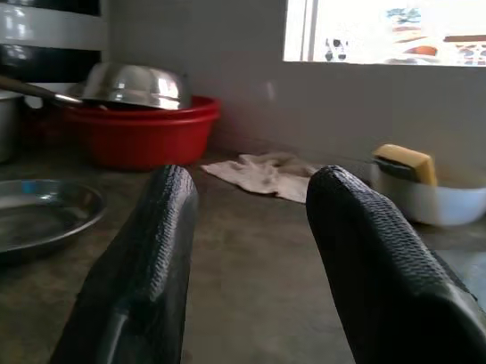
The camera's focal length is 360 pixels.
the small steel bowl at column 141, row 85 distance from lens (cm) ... 62
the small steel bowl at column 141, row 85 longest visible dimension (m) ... 0.19
